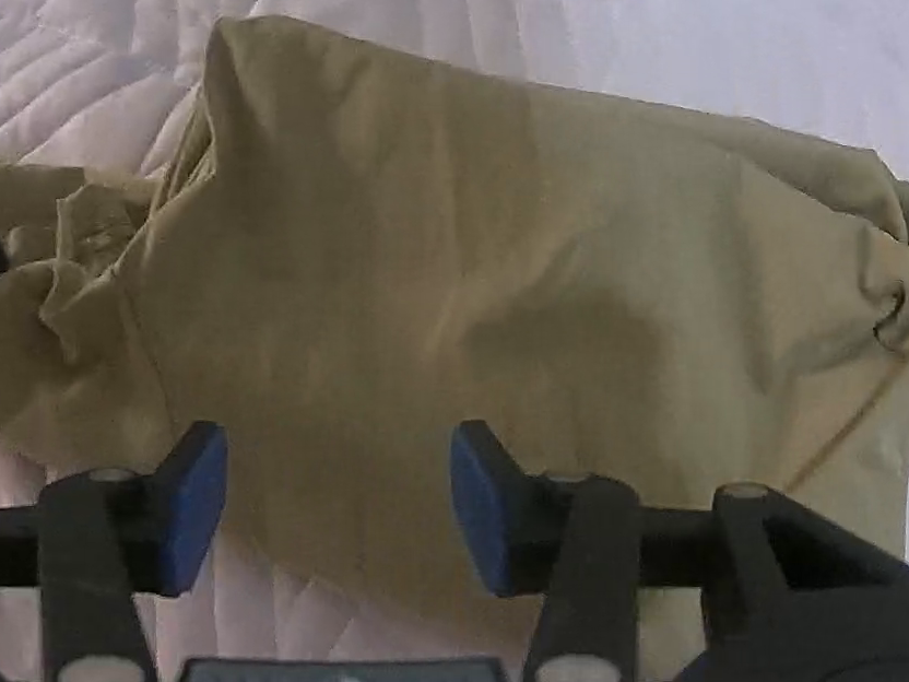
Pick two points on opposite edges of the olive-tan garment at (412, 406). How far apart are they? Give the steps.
True size: about 15.2 cm
Opposite edges: (370, 599), (484, 77)
Size in the image = sqrt((484 - 370)^2 + (599 - 77)^2) = 534 px
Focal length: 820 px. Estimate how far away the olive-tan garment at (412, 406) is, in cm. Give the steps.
Depth = focal length * true size / size in the image = 820 * 15.2 / 534 = 23.3 cm
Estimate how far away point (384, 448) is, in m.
0.217
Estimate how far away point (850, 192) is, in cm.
21.3
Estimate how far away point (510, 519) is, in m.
0.092
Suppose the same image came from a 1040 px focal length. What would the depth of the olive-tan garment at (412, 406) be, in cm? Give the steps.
Depth = focal length * true size / size in the image = 1040 * 15.2 / 534 = 29.6 cm
